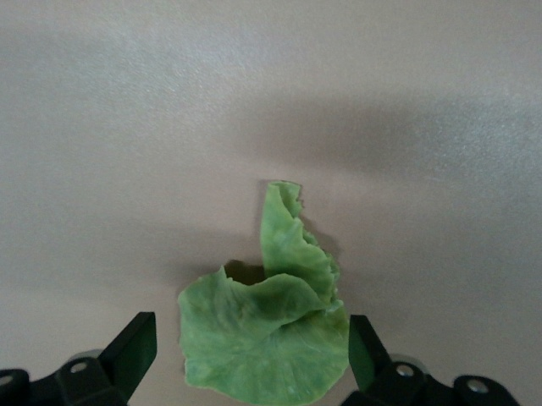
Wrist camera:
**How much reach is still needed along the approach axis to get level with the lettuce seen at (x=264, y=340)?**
2.0 cm

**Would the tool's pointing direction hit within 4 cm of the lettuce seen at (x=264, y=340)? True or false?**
true

